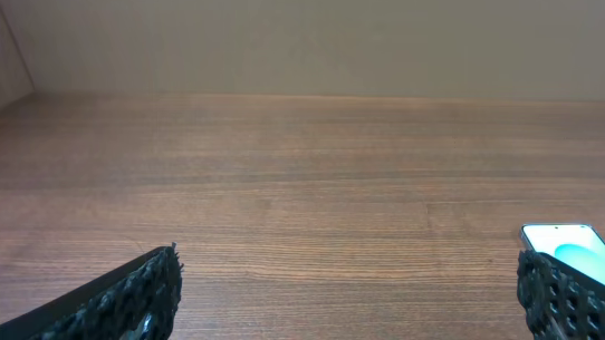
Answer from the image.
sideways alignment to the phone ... Right by 20 cm
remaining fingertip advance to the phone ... 19 cm
